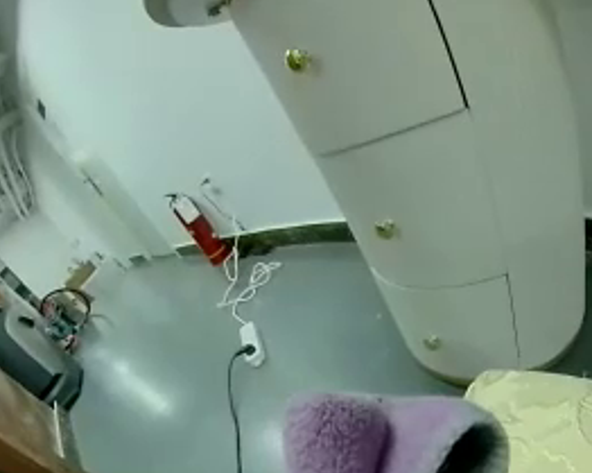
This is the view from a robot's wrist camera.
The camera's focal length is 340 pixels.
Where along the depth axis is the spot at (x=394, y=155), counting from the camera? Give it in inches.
15.3in
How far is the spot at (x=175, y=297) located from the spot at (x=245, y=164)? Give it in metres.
0.956m
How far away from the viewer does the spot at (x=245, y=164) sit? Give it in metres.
1.550m
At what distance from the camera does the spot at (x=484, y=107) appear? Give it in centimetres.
33.4cm
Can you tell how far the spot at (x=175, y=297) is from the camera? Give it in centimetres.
203.6cm
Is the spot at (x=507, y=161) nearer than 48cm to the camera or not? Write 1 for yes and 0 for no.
1
